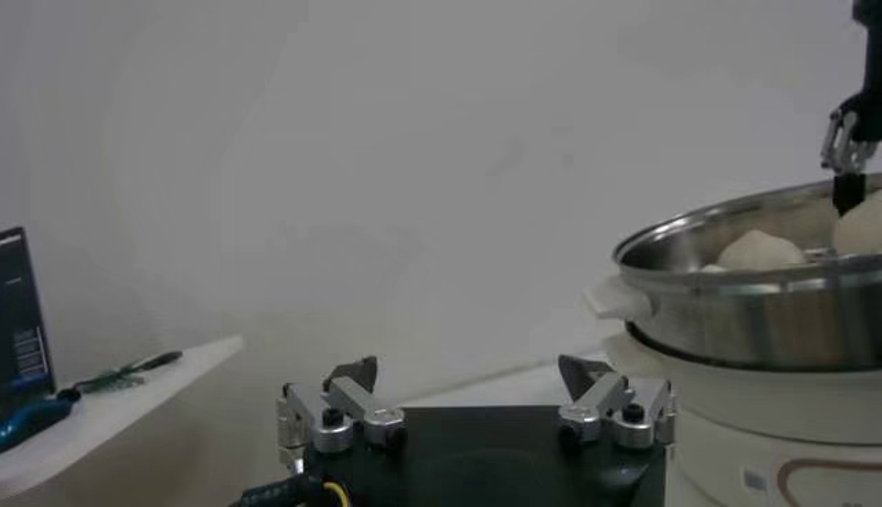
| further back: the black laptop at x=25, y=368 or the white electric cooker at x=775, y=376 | the black laptop |
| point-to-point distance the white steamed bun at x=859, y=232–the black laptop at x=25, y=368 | 102 centimeters |
